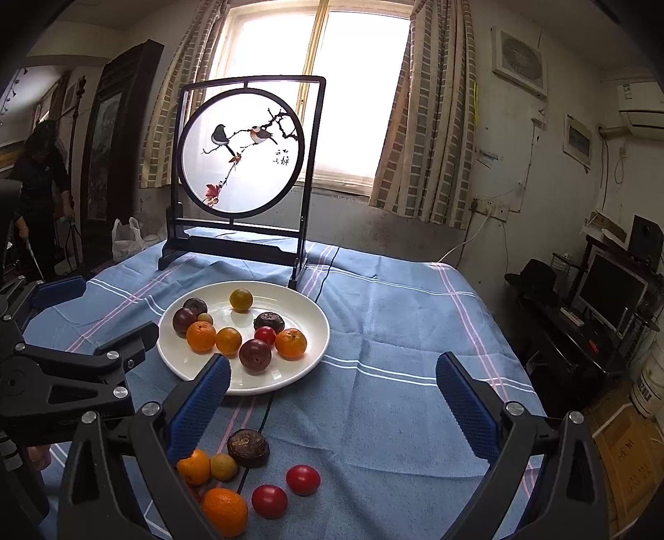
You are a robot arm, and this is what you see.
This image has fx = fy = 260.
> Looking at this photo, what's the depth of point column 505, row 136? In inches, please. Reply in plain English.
The image puts point column 505, row 136 at a depth of 35 inches.
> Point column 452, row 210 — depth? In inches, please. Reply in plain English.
Point column 452, row 210 appears at a camera distance of 37 inches.
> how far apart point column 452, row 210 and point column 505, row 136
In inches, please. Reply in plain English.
In the real scene, point column 452, row 210 and point column 505, row 136 are separated by 22 inches, point to point.
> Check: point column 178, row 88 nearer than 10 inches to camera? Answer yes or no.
No
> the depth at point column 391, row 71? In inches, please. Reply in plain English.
The distance between the lens and point column 391, row 71 is 36 inches.
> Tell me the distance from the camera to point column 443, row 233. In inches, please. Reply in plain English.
Looking through the camera, point column 443, row 233 is about 45 inches away.
